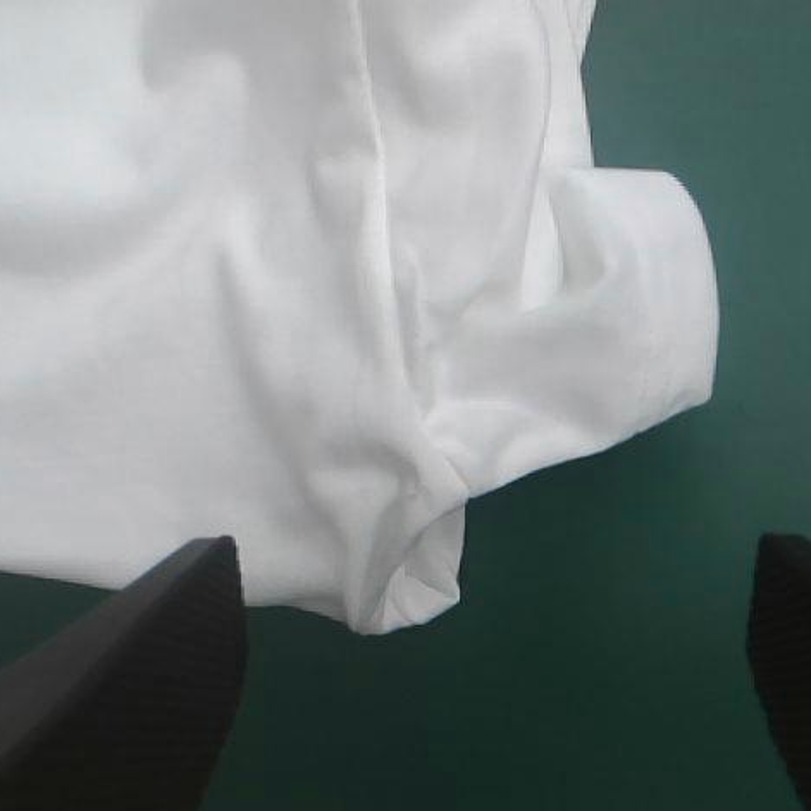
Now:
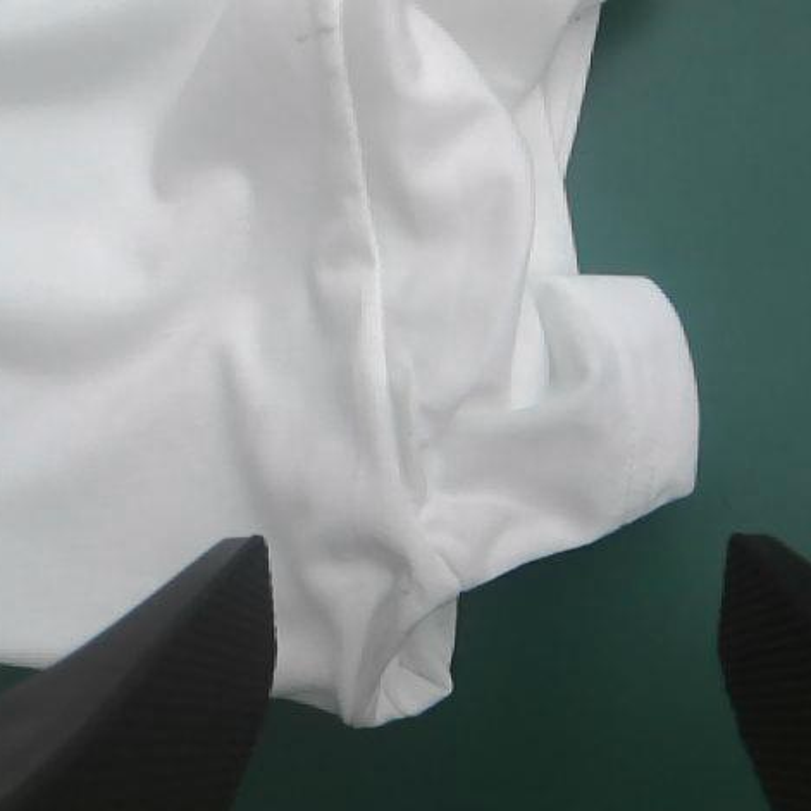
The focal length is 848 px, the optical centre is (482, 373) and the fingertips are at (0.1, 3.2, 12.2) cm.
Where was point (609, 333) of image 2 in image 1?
[626, 229]
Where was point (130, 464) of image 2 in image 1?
[127, 368]
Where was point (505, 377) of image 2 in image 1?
[516, 275]
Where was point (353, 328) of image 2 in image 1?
[356, 224]
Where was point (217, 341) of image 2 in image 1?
[214, 240]
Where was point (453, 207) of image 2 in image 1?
[462, 88]
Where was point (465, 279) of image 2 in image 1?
[474, 169]
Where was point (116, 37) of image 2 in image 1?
out of view
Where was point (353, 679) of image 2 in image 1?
[360, 586]
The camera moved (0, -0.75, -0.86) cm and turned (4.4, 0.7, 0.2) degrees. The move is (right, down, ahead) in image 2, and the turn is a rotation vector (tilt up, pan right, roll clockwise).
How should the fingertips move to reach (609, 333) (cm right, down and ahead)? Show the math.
In image 1: (626, 229)
Lens distortion: small
With the camera's turn undone = (626, 229) rotated by (-4.4, -0.7, -0.2) degrees = (614, 295)
Disparity in y = 295 − 333 = -38 px
Pixels from centre = 295 − 373 = -78 px
Depth = (focal length × move down − pixels from centre × move ahead) ÷ disparity = (848 × (-0.75) − (-78) × (-0.86)) ÷ (-38) = (-636 − 67.08) ÷ (-38) = -703.08 ÷ (-38) = 18.5 cm
Right of the camera = (x − centre x) × depth ÷ focal length = (609 − 482) × 18.5 ÷ 848 = 2.8 cm
Down from the camera = (y − centre y) × depth ÷ focal length = (333 − 373) × 18.5 ÷ 848 = -0.9 cm
Offset = (right, down, depth) − fingertips = (2.8, -0.9, 18.5) − (0.1, 3.2, 12.2) = (2.7, -4.1, 6.3) cm
Would the fingertips close on that exact spot? no
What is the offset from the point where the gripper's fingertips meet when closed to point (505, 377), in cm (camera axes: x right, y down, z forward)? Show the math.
In image 1: (516, 275)
Lens distortion: small
With the camera's turn undone = (516, 275) rotated by (-4.4, -0.7, -0.2) degrees = (505, 340)
Disparity in y = 340 − 377 = -37 px
Pixels from centre = 340 − 373 = -33 px
Depth = (focal length × move down − pixels from centre × move ahead) ÷ disparity = (848 × (-0.75) − (-33) × (-0.86)) ÷ (-37) = (-636 − 28.38) ÷ (-37) = -664.38 ÷ (-37) = 18.0 cm
Right of the camera = (x − centre x) × depth ÷ focal length = (505 − 482) × 18.0 ÷ 848 = 0.5 cm
Down from the camera = (y − centre y) × depth ÷ focal length = (377 − 373) × 18.0 ÷ 848 = 0.1 cm
Offset = (right, down, depth) − fingertips = (0.5, 0.1, 18.0) − (0.1, 3.2, 12.2) = (0.4, -3.1, 5.8) cm
Would the fingertips close on that exact spot? no
